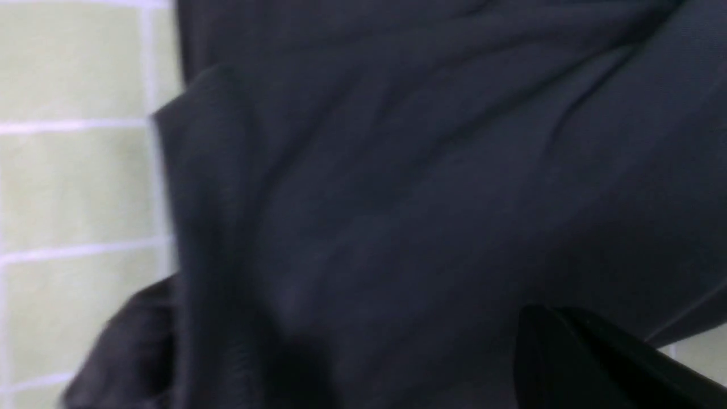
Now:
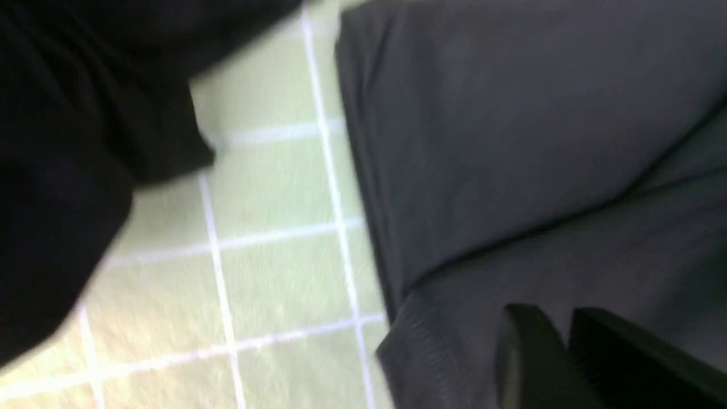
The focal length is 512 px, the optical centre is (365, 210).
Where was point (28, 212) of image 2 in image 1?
out of view
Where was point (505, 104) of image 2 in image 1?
out of view
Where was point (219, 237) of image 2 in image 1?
out of view
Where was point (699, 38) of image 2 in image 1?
out of view
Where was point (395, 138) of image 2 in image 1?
out of view
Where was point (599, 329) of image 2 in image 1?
on the gripper
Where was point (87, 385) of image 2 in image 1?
out of view
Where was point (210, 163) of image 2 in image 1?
out of view
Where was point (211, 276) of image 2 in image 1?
out of view
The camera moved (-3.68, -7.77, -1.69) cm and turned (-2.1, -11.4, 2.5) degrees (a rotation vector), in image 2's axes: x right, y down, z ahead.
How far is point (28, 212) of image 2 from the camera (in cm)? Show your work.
In image 1: out of view, so can't triangulate
Depth ≈ 12.3 cm
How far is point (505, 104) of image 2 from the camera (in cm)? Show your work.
In image 1: out of view, so can't triangulate
Depth ≈ 19.9 cm
